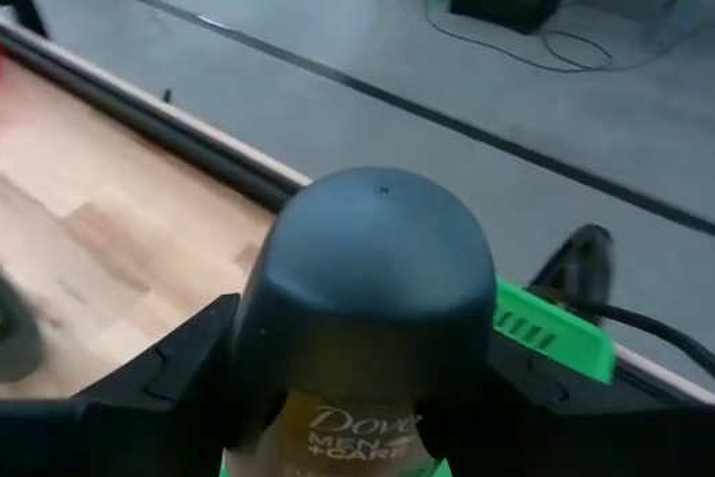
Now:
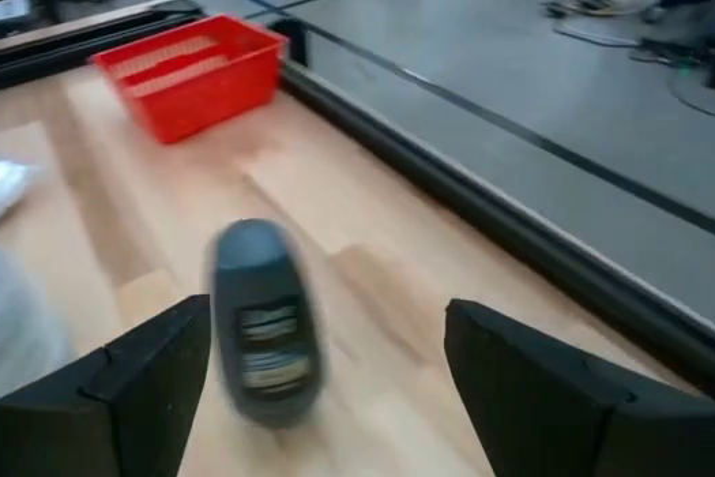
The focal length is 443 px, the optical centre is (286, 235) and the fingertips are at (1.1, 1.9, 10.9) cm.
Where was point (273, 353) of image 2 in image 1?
out of view
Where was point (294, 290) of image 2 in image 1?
out of view
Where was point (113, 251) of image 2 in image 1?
out of view
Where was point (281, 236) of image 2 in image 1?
out of view
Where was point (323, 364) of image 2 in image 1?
[31, 312]
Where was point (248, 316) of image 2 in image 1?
out of view
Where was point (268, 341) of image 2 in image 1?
out of view
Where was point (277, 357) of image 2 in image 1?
out of view
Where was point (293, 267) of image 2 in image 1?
out of view
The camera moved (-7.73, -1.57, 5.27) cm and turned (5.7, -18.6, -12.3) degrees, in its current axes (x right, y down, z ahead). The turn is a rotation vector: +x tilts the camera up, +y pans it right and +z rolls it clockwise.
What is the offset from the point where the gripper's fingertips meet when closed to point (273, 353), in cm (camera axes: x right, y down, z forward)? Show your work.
Match in image 1: out of view, so can't triangulate
Depth ≈ 16.5 cm
Right of the camera = (x - centre x) · depth / focal length = (273 - 286) · 16.5 / 443 = -0.5 cm
Down from the camera = (y - centre y) · depth / focal length = (353 - 235) · 16.5 / 443 = 4.4 cm
Offset = (right, down, depth) - fingertips = (-0.5, 4.4, 16.5) - (1.1, 1.9, 10.9) = (-1.6, 2.5, 5.6) cm
Would closing now pinch that exact spot? no
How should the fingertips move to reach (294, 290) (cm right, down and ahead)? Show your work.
Match in image 1: out of view, so can't triangulate
Depth ≈ 15.7 cm
Right of the camera = (x - centre x) · depth / focal length = (294 - 286) · 15.7 / 443 = 0.3 cm
Down from the camera = (y - centre y) · depth / focal length = (290 - 235) · 15.7 / 443 = 1.9 cm
Offset = (right, down, depth) - fingertips = (0.3, 1.9, 15.7) - (1.1, 1.9, 10.9) = (-0.8, 0.0, 4.8) cm
Would closing now pinch that exact spot? no
